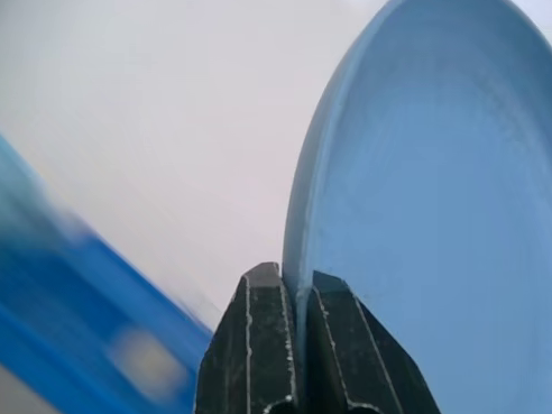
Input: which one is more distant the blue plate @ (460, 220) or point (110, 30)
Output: My answer is point (110, 30).
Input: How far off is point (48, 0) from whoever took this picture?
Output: Roughly 0.789 meters from the viewpoint.
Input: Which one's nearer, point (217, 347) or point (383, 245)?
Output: Point (217, 347).
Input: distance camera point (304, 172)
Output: Somewhere near 0.088 meters.
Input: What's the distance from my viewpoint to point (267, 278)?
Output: About 0.084 meters from the camera.
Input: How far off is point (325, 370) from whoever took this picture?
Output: Close to 0.068 meters.
